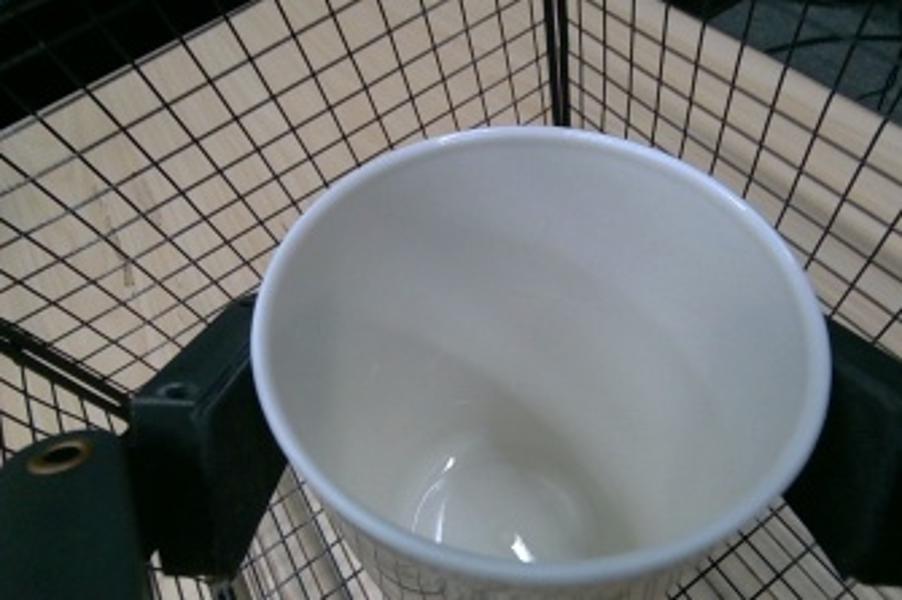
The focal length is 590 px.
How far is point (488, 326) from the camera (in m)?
0.109
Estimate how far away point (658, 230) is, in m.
0.088
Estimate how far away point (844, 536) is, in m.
0.069
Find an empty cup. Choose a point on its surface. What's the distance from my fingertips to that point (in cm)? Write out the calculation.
Where the fingertips would meet: pixel (503, 311), depth ≈ 11.2 cm
Empty cup: pixel (534, 359), depth ≈ 11.5 cm
Ahead = object depth - fingertip depth = 11.5 - 11.2 = 0.3 cm
Right of the fingertips ≈ 0.6 cm
Down from the fingertips ≈ 1.0 cm
Straight-line distance = sqrt(ahead^2 + right^2 + down^2) = sqrt(0.3^2 + 0.6^2 + 1.0^2) = 1.2 cm
